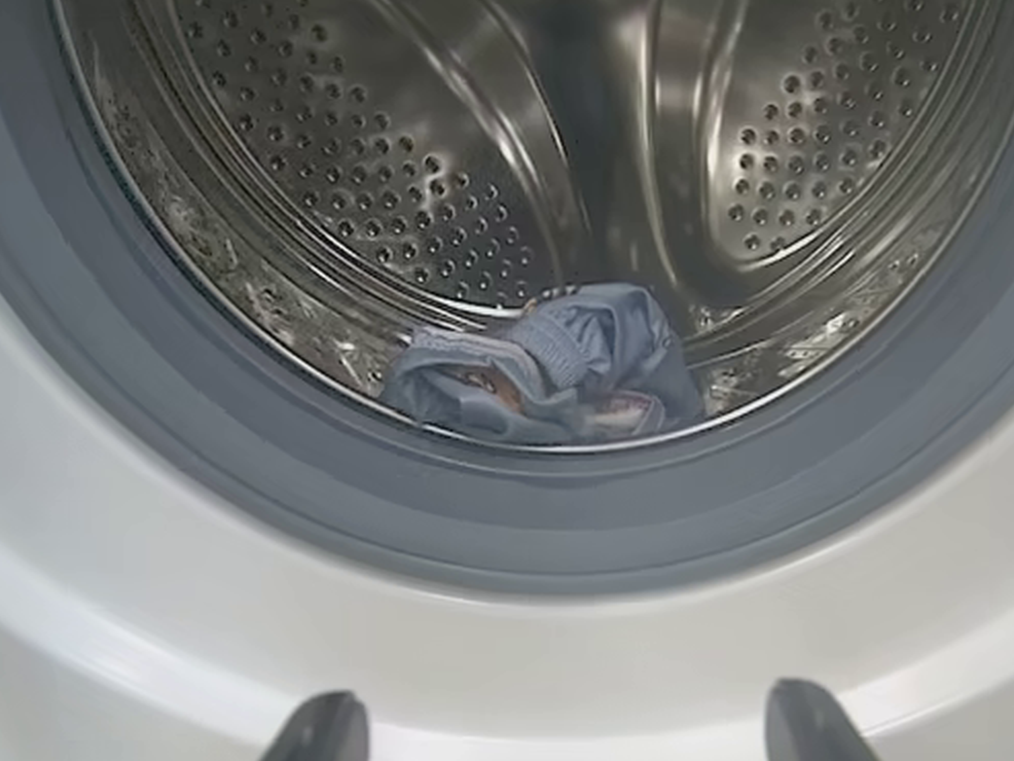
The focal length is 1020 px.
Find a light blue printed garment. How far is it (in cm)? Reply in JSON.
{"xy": [562, 381], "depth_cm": 38.4}
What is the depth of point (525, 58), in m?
0.532
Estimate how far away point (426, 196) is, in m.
0.579
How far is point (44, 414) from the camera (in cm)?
29.6
